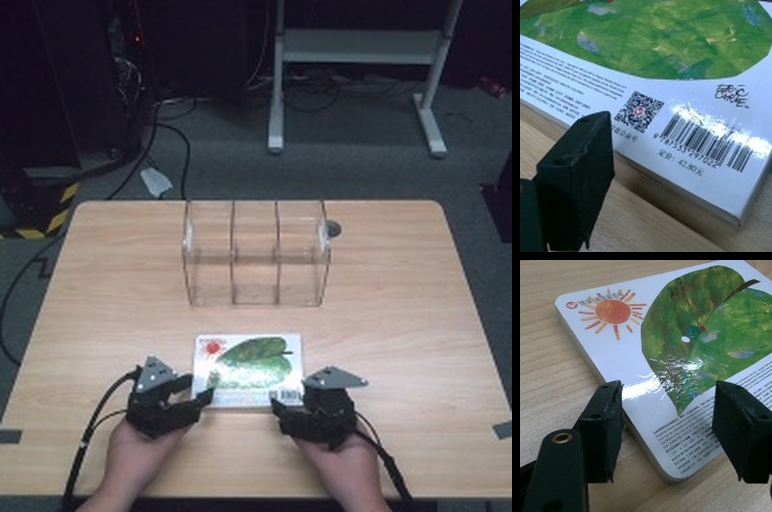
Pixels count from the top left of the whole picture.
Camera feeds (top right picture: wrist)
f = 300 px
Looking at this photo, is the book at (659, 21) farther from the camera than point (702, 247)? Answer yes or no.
Yes.
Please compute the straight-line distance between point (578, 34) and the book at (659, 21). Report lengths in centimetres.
That's roughly 4.5 cm.
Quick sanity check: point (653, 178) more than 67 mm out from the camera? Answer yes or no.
Yes.
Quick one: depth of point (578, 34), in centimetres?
Close to 15.1 cm.
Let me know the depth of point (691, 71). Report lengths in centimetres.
10.4 cm or so.
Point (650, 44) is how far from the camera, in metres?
It's roughly 0.122 m from the lens.
